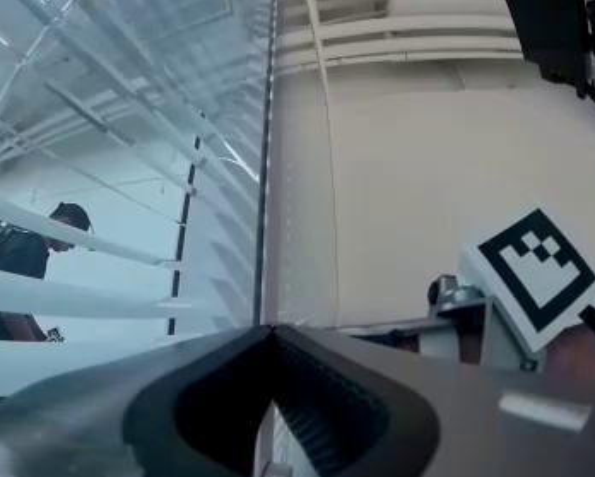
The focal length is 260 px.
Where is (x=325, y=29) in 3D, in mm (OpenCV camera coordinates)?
(221, -1313, 1323)

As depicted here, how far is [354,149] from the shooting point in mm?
1763

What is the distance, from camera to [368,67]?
6.313 feet

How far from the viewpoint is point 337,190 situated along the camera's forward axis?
5.605 feet

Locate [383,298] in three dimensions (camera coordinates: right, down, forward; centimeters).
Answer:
(51.9, 36.7, 156.1)

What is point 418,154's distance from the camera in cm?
170.5

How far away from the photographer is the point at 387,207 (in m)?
1.65

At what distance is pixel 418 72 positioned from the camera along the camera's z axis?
6.115ft

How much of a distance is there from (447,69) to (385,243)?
1677mm

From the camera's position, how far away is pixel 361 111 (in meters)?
1.83

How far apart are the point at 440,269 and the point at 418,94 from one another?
1356 millimetres

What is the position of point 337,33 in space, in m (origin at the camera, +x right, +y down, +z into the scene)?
(0.301, -1.302, 1.344)

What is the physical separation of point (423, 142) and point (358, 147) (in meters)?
0.48

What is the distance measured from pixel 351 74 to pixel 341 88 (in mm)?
191

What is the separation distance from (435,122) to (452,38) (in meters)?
0.69

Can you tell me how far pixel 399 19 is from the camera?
1.33 meters

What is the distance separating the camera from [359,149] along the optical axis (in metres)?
1.76

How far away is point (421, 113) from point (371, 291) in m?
1.37
